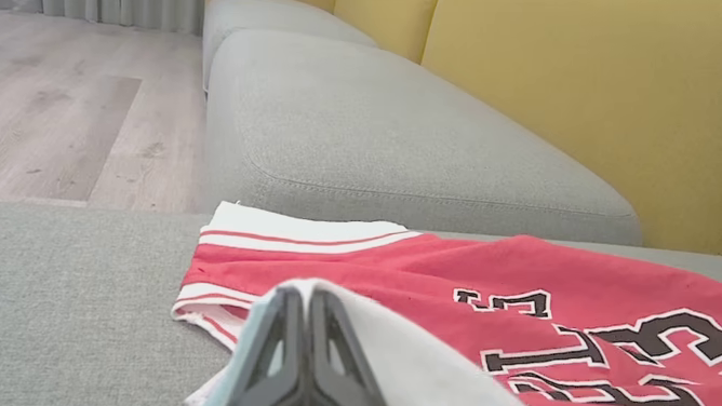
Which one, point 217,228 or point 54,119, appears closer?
point 217,228

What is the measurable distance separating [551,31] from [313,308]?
112.1 centimetres

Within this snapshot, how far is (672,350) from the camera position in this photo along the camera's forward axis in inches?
11.24

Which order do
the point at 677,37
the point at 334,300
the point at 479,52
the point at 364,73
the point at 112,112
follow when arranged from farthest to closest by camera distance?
the point at 112,112
the point at 479,52
the point at 364,73
the point at 677,37
the point at 334,300

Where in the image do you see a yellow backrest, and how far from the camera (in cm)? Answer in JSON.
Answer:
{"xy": [692, 70], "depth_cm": 78.4}

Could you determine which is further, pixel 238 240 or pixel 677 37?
pixel 677 37

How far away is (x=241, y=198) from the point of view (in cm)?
60.7

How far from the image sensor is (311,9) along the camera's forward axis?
237.0 centimetres

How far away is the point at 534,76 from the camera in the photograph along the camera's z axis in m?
1.118

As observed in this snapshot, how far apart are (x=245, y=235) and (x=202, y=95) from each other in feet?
6.342

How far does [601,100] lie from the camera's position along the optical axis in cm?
93.1

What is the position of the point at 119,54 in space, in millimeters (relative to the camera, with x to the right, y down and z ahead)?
(-1162, -718, 2507)

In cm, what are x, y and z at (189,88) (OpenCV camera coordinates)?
(-71.5, -48.0, 219.6)

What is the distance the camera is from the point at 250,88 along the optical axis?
0.893 m

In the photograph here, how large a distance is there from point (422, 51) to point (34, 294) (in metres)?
1.580

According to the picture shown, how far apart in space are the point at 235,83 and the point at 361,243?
687 millimetres

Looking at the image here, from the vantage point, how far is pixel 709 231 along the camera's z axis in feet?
2.394

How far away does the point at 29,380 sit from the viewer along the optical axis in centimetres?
19.2
